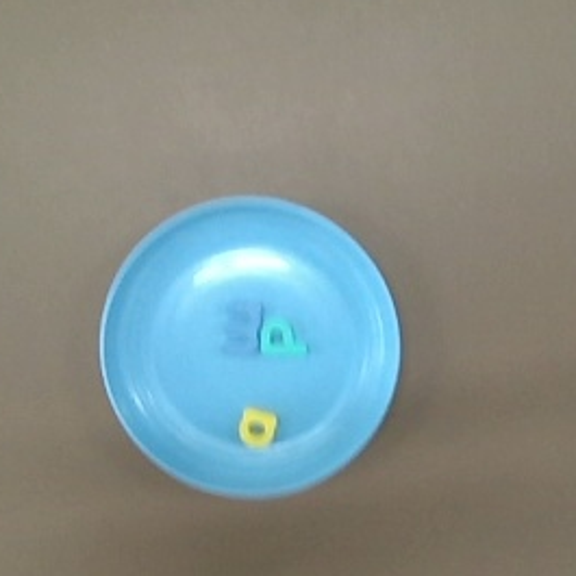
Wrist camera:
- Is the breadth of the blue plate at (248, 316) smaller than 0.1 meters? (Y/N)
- N
